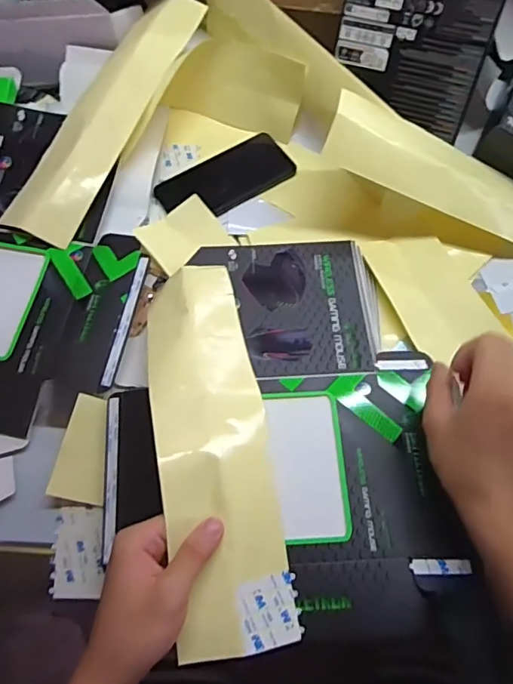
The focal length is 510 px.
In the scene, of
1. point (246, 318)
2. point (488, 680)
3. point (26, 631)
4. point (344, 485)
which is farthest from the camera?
point (26, 631)

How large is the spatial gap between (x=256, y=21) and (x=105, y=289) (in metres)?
0.37

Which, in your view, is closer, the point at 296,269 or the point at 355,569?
the point at 355,569

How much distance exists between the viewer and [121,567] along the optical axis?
358 millimetres

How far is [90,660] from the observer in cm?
34.1

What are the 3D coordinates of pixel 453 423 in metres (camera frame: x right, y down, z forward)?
(0.145, 0.060, 0.377)

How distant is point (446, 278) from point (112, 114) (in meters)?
0.41

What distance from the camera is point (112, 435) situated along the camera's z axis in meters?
0.46

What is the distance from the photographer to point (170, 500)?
381 millimetres

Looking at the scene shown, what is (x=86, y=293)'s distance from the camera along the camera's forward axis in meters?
0.53

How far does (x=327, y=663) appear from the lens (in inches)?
28.07

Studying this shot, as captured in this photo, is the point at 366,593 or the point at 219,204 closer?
the point at 366,593

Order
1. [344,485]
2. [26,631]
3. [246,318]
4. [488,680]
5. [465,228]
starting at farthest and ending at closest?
1. [26,631]
2. [465,228]
3. [246,318]
4. [344,485]
5. [488,680]

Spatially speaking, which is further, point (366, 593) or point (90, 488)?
point (90, 488)

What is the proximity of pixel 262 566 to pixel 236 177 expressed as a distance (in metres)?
0.44

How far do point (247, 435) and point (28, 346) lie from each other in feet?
0.81

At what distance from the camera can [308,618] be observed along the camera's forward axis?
1.242 feet

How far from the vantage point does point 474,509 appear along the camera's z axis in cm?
36.4

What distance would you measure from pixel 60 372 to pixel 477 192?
465mm

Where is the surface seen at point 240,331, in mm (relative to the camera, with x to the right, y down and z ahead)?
(-15, -10, 479)

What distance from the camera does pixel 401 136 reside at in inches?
20.90

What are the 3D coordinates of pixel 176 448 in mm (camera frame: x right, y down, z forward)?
(-62, 83, 397)

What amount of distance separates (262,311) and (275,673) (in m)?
0.55
